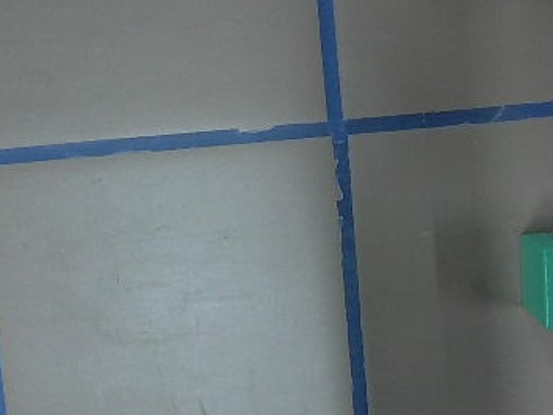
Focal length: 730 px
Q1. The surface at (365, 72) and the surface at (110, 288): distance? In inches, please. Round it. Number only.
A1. 9

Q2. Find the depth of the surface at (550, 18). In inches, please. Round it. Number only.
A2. 17

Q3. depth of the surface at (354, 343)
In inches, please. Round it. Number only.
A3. 19

